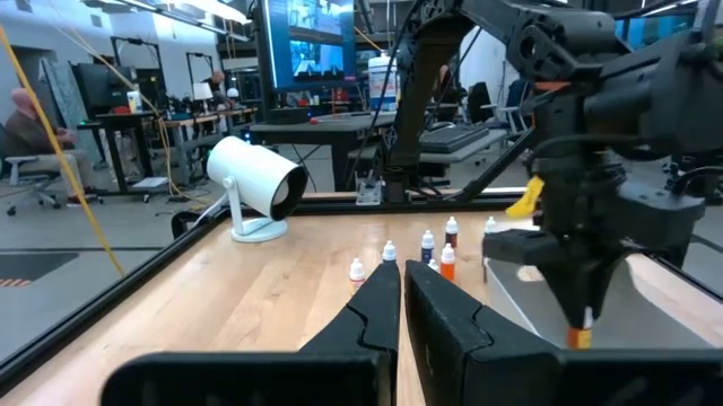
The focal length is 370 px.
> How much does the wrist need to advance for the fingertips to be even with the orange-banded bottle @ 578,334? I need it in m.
0.149 m in the pointing direction.
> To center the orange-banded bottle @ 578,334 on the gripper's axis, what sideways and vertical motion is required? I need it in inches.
Move 6.5 in to the right and 5.7 in down.
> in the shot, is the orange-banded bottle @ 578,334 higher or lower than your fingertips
The orange-banded bottle @ 578,334 is lower in the shot.
